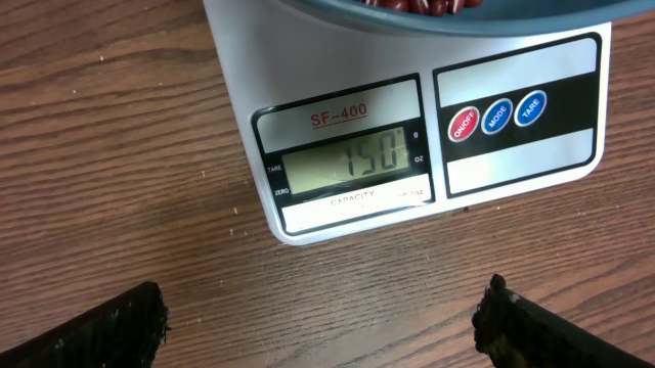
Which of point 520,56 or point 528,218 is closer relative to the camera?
point 520,56

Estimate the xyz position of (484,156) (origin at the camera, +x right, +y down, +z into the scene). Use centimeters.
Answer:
(6.7, -1.2, 14.3)

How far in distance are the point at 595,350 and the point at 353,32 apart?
11.6cm

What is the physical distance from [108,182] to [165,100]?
0.155ft

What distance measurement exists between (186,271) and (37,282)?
73 millimetres

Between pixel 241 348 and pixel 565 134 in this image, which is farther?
pixel 241 348

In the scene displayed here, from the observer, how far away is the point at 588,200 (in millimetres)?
167

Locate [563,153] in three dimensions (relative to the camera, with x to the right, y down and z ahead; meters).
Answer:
(0.103, -0.014, 0.145)

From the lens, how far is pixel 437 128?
0.138 metres

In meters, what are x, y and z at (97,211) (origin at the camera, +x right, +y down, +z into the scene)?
(-0.110, 0.012, 0.157)

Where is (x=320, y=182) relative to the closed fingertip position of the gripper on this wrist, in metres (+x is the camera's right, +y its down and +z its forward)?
(-0.002, -0.035, 0.046)

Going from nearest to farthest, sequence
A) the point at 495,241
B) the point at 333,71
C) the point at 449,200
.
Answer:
1. the point at 333,71
2. the point at 449,200
3. the point at 495,241

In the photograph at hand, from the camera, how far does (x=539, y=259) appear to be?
172 millimetres

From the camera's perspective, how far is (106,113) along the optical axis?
0.486ft

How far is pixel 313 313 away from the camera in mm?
172

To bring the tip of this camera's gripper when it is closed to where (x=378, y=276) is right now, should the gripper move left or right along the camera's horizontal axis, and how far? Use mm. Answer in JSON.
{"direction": "right", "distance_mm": 26}

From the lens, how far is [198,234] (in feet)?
0.529

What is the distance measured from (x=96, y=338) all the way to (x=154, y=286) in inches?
0.89

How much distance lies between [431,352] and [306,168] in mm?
125

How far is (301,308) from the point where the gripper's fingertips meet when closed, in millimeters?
83

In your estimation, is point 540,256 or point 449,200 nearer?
point 449,200

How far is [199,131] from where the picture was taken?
5.97 inches

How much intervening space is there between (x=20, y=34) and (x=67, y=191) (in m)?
0.069

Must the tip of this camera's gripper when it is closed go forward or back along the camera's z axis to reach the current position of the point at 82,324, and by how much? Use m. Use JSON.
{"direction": "back", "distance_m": 0.027}

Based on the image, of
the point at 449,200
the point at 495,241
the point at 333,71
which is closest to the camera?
the point at 333,71

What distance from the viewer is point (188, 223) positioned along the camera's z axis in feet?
0.524

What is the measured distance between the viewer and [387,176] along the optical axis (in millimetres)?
143
